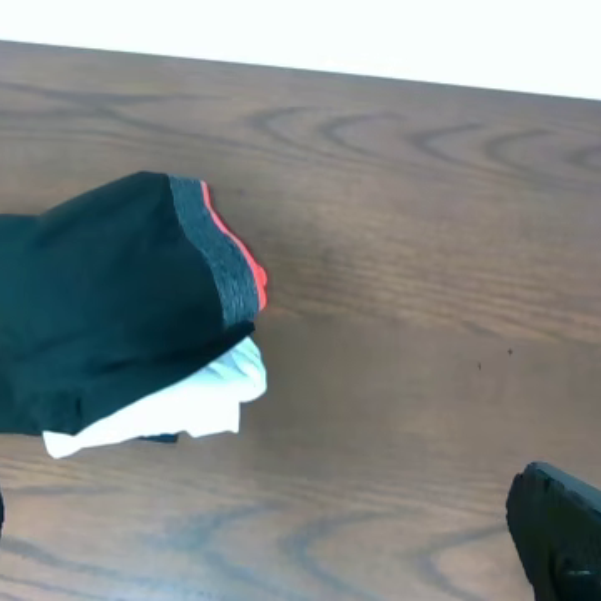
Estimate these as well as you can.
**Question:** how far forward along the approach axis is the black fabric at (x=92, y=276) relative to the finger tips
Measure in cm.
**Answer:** 34.2 cm

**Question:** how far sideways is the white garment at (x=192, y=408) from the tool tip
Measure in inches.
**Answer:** 2.2 in to the left

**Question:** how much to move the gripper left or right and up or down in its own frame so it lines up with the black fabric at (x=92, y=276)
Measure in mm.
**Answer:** 137 mm to the left, then 108 mm down

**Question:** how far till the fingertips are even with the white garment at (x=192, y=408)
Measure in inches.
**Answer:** 12.4 in

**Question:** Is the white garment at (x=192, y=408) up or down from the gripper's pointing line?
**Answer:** down

